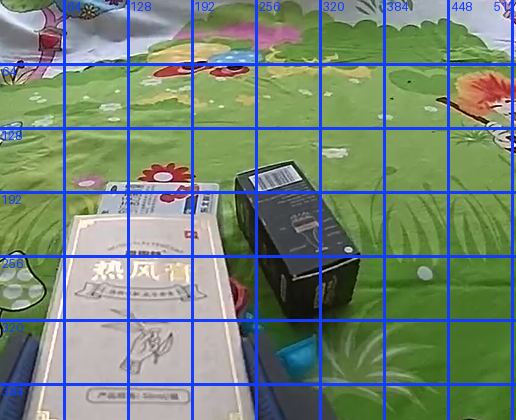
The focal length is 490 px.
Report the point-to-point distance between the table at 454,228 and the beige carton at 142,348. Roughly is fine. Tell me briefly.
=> Best guess: 259mm.
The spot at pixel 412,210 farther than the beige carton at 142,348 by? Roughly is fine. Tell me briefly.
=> Depth difference is 214mm.
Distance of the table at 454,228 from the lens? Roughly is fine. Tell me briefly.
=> Depth: 313mm.
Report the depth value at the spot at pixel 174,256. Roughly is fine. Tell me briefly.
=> Depth: 147mm.
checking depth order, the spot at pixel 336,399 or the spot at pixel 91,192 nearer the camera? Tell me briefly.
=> Looks like the spot at pixel 336,399.
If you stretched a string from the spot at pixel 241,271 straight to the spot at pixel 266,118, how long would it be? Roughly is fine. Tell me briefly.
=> About 168mm apart.
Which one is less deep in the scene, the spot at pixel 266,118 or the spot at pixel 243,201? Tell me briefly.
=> Closer: the spot at pixel 243,201
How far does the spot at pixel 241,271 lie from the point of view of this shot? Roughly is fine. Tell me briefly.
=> I'd say 285mm.
